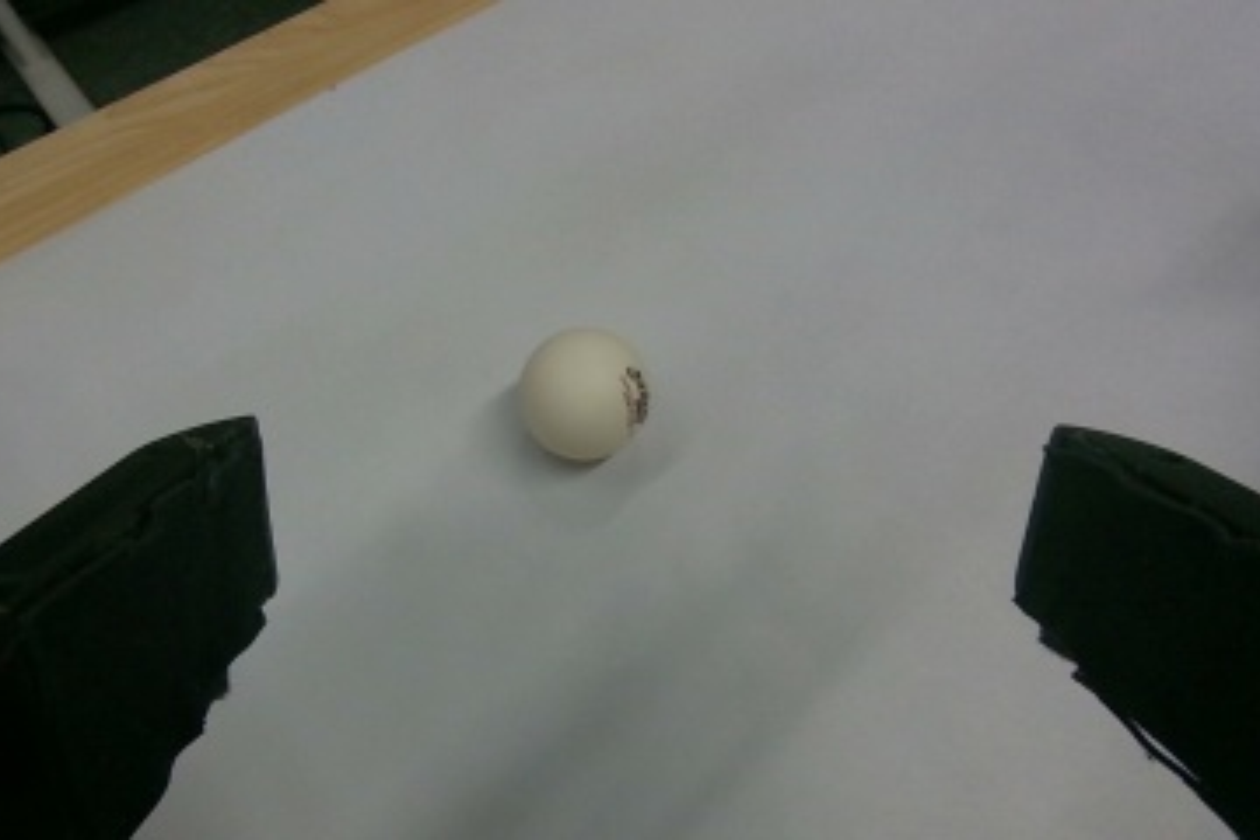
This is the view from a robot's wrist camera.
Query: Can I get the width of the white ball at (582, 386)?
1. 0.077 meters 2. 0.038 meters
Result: 2. 0.038 meters
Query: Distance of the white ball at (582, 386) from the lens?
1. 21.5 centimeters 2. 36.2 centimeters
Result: 1. 21.5 centimeters
